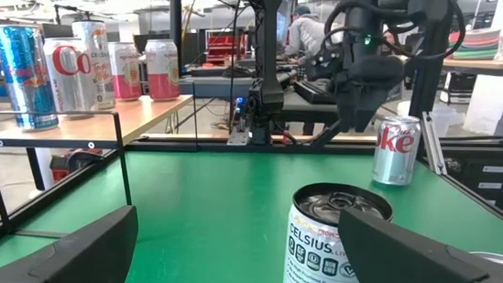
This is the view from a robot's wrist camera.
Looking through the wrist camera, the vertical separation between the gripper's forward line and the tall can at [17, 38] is 0.083 meters up.
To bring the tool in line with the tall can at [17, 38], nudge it left.
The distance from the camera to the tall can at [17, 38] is 0.365 meters.
